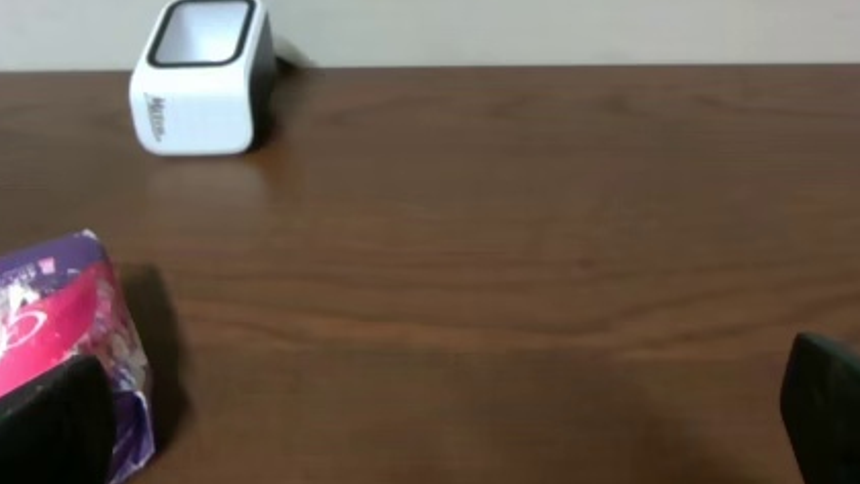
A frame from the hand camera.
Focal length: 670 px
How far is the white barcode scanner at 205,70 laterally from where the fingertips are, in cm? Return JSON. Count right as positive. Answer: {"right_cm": -16.4}
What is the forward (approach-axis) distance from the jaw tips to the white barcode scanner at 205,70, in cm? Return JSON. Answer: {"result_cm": 38.1}
